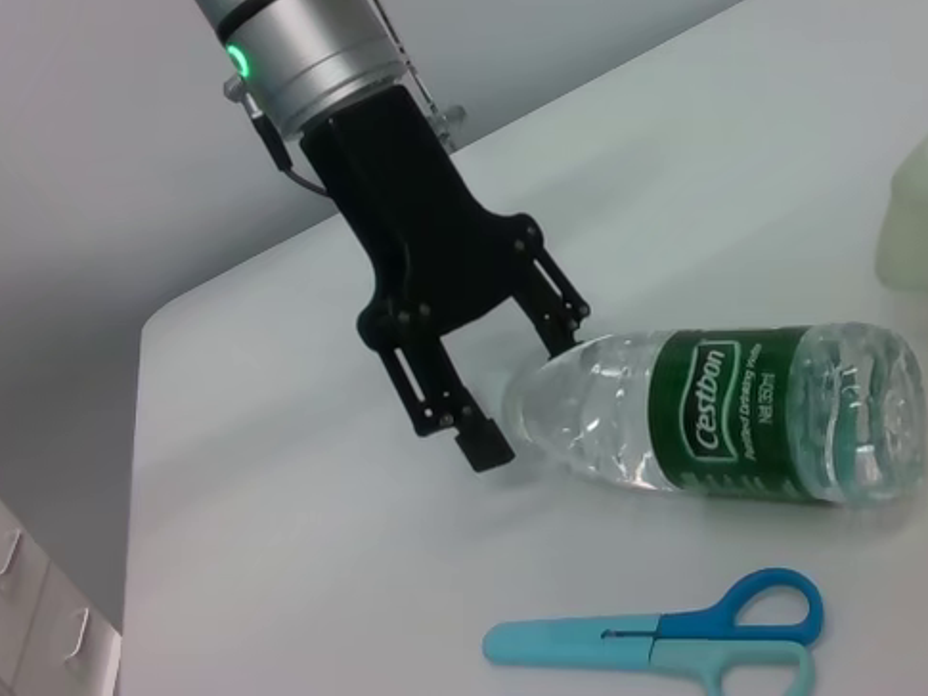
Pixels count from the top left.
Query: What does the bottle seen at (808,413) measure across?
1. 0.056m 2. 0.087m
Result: 1
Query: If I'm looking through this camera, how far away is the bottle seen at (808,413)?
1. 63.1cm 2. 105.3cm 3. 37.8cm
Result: 3
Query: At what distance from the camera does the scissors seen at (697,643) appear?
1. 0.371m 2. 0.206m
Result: 1
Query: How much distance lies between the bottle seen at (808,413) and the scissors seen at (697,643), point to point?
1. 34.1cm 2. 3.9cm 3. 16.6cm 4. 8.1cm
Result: 4
